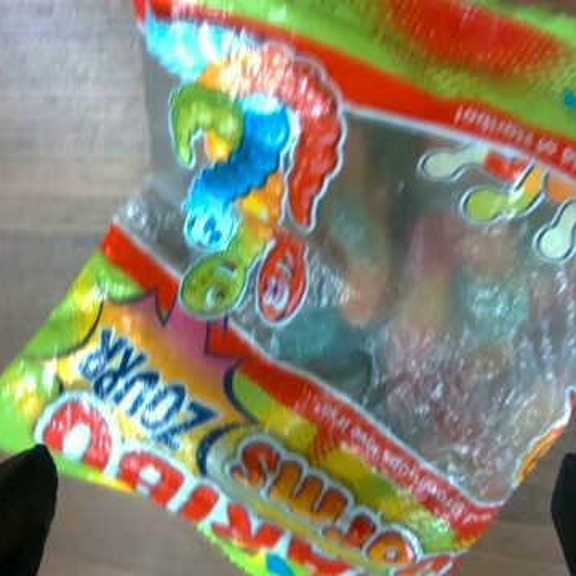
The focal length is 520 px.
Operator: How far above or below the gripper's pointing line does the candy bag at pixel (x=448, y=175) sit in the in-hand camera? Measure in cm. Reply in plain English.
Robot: Just 4.6 cm up.
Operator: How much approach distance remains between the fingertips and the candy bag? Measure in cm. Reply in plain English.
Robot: 4.3 cm or so.
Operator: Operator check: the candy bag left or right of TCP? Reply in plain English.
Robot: My answer: right.
